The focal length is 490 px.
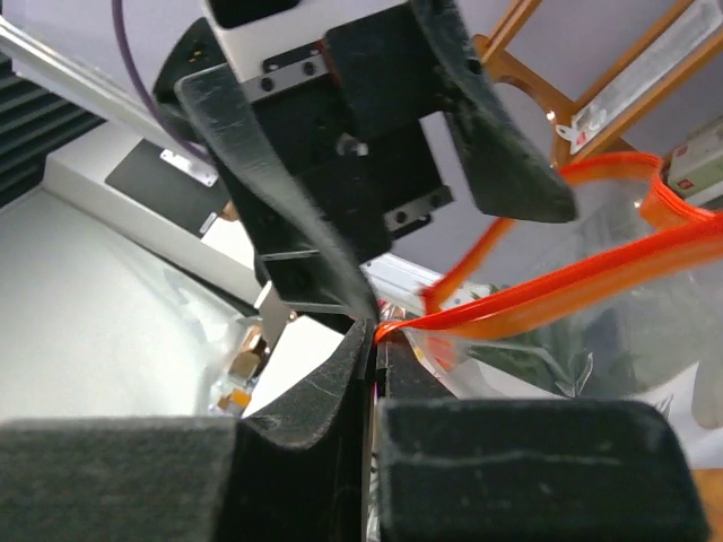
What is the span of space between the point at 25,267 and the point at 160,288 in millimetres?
747

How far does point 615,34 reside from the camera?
20.96 inches

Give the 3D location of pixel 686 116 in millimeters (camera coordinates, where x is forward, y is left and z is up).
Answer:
(531, -373, 177)

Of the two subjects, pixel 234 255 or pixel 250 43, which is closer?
pixel 250 43

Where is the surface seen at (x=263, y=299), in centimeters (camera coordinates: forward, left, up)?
(98.3, 19.0, -5.7)

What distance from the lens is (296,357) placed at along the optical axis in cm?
308.9

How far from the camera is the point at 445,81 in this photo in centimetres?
21.1

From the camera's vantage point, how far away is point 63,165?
3.357 meters

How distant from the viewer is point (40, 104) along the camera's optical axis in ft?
9.826

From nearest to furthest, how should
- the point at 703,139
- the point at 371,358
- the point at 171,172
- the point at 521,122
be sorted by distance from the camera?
the point at 371,358, the point at 703,139, the point at 521,122, the point at 171,172

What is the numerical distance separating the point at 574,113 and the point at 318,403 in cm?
58.0

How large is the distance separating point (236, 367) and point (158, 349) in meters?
0.477

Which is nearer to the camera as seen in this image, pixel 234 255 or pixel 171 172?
pixel 171 172

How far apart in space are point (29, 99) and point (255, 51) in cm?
332.0

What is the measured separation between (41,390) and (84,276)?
2.502 ft

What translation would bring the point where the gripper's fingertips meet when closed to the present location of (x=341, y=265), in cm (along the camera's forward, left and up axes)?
(1.1, 1.2, 2.0)

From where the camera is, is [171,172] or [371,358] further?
[171,172]

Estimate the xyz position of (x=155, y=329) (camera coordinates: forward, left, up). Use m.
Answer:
(3.146, 1.276, -0.362)

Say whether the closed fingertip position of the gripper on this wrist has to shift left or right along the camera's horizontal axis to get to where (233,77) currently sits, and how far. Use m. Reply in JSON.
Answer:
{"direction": "left", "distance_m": 0.055}

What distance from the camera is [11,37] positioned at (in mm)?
783

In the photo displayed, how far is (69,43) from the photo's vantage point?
0.798 metres

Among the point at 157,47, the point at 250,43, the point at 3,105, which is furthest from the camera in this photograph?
the point at 3,105

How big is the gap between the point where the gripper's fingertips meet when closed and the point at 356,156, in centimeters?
10.3

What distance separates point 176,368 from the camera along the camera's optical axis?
9.966ft

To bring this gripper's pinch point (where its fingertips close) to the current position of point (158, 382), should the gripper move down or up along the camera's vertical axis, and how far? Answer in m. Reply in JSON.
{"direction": "down", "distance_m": 0.631}

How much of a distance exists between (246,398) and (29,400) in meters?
1.080

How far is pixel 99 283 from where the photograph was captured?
10.435 ft
